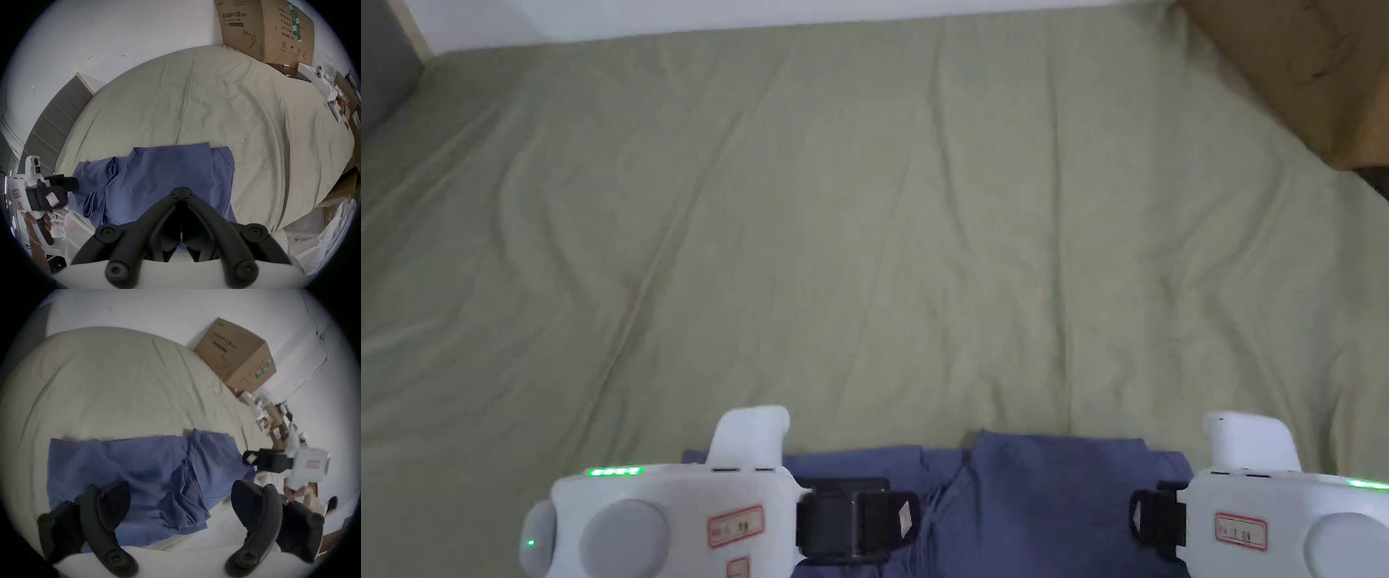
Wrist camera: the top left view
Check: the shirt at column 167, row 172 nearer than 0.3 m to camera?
yes
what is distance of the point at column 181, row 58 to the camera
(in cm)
52 cm
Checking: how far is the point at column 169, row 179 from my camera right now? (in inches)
7 in
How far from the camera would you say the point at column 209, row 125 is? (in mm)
216 mm
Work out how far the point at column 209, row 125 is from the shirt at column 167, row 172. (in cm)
13 cm
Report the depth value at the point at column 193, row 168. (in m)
0.17 m
